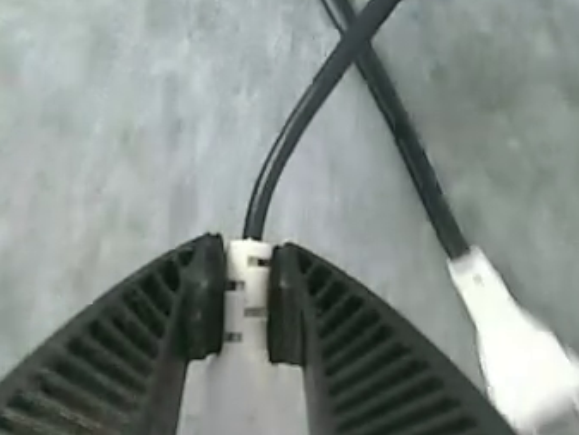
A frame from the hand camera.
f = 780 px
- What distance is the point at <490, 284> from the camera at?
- around 188 mm
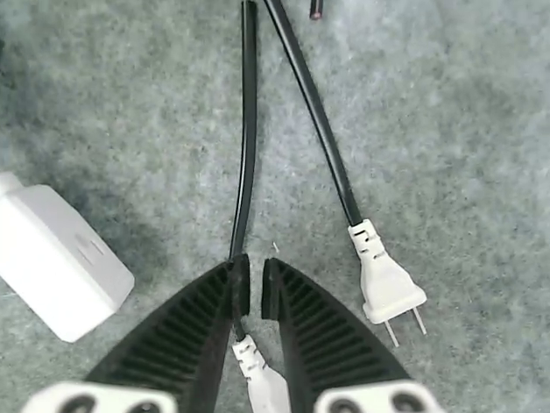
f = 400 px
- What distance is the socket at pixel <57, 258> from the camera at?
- around 124 mm
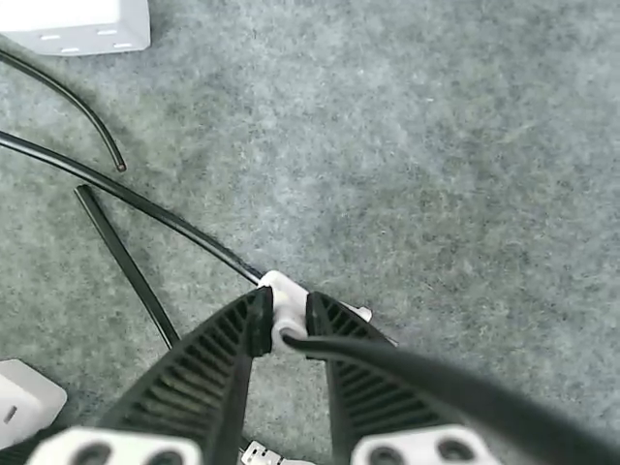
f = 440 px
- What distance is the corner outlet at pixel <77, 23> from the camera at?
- around 157 mm
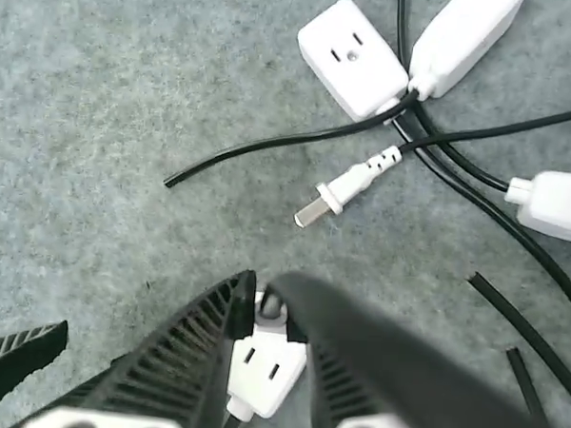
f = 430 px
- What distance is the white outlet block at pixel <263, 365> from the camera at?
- around 196 mm
